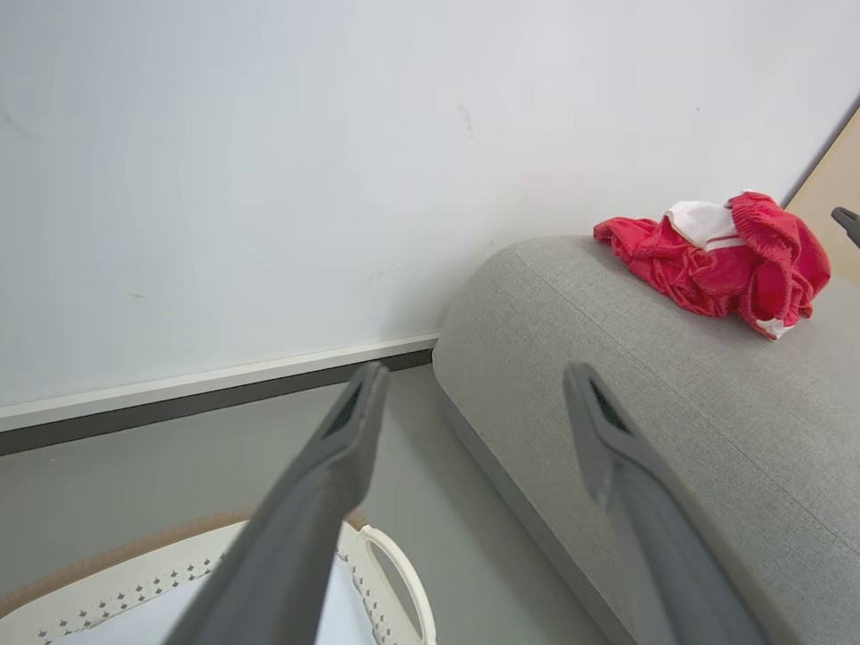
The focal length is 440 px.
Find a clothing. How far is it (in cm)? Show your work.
Position in the image: (716, 263)
Edges: (692, 312), (730, 198)
Span in the image = sqrt((730 - 692)^2 + (312 - 198)^2) = 120 px
Actual span: about 13.1 cm
Depth = focal length * actual span / span in the image = 440 * 13.1 / 120 = 48.0 cm
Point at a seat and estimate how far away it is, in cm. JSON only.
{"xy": [742, 402], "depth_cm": 40.3}
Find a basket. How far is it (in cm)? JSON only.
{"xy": [159, 572], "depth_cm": 33.7}
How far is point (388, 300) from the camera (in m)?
0.671
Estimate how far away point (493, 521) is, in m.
0.604
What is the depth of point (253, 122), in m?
0.411
